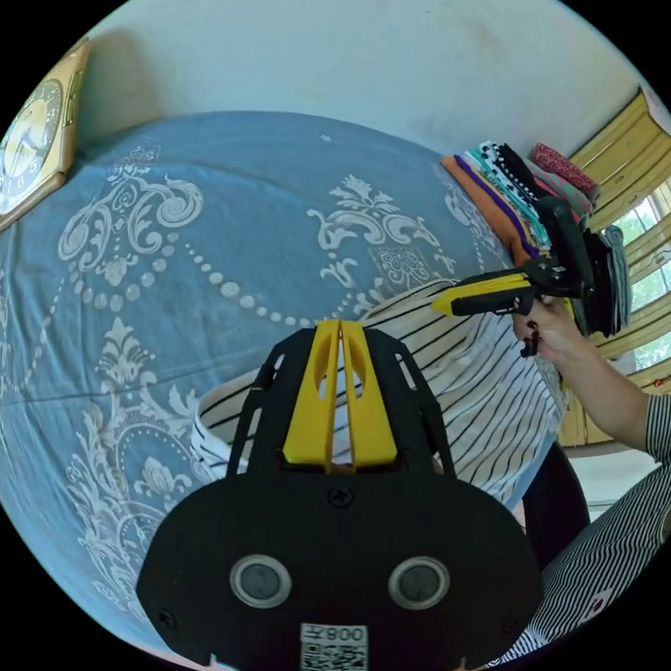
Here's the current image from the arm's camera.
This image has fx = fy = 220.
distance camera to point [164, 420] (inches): 8
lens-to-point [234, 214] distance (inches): 12
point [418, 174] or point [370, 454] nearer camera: point [370, 454]
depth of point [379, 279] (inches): 14
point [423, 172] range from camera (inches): 23
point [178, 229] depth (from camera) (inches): 10
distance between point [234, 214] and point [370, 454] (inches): 15
